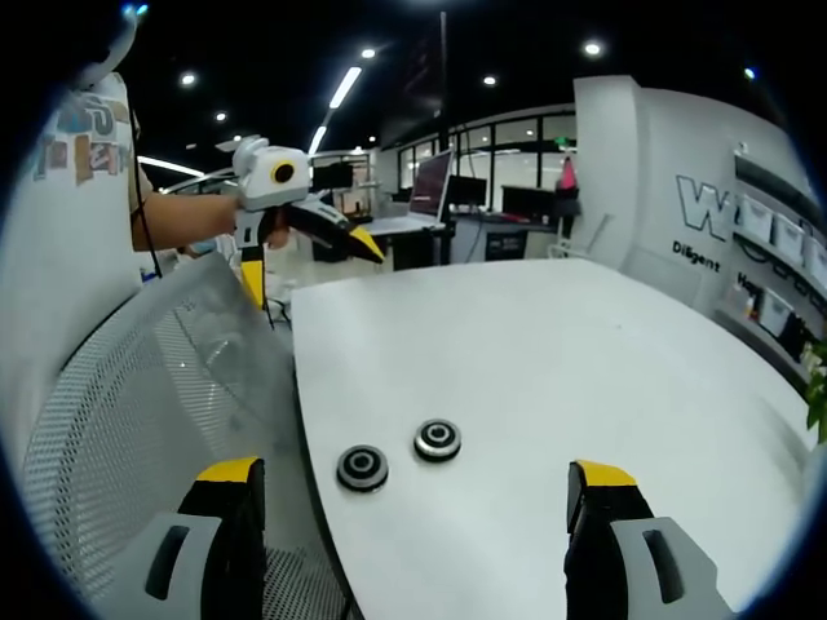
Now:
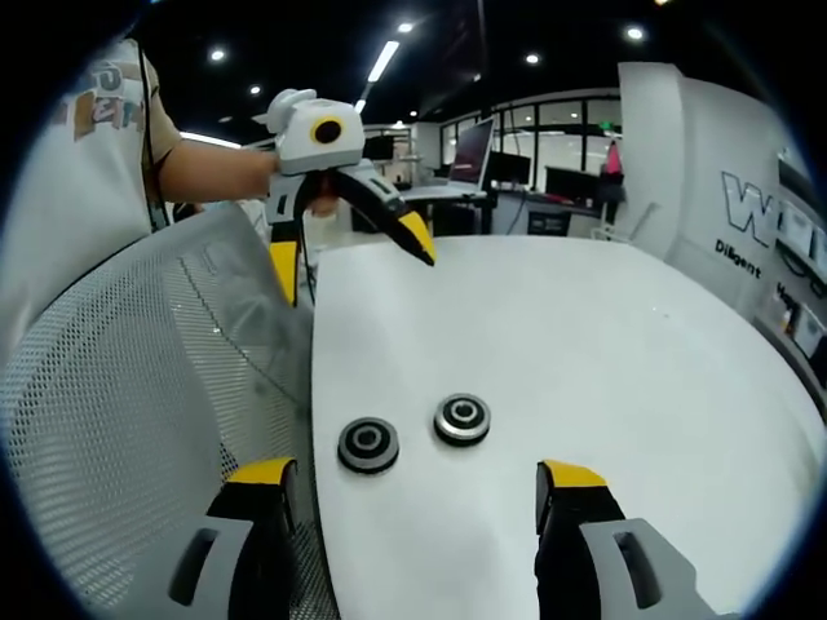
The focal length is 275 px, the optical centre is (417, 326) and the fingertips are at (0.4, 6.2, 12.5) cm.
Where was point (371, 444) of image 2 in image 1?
[365, 467]
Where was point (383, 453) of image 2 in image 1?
[375, 474]
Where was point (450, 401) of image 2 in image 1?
[426, 425]
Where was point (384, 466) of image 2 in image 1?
[377, 485]
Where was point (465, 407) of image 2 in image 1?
[439, 430]
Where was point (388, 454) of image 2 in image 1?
[379, 474]
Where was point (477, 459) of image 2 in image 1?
[453, 473]
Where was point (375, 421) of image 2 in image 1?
[367, 448]
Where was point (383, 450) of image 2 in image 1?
[375, 471]
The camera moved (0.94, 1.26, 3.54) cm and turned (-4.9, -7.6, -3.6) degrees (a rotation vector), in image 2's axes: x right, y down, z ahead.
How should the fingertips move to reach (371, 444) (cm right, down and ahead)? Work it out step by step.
Same point in image 1: (365, 467)
Lens distortion: too large to triangulate
Estimated depth ≈ 16.8 cm
Right of the camera ≈ -3.0 cm
Down from the camera ≈ 7.8 cm
From the fingertips = (right, down, depth) - fingertips = (-3.0, 7.8, 16.8) - (0.4, 6.2, 12.5) = (-3.4, 1.6, 4.3) cm
If I closed now, would that point be between the fingertips? no
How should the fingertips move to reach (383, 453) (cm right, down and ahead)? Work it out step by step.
Same point in image 1: (375, 474)
Lens distortion: too large to triangulate
Estimated depth ≈ 16.5 cm
Right of the camera ≈ -2.2 cm
Down from the camera ≈ 8.3 cm
From the fingertips = (right, down, depth) - fingertips = (-2.2, 8.3, 16.5) - (0.4, 6.2, 12.5) = (-2.6, 2.1, 4.0) cm
If I closed now, would that point be between the fingertips? no
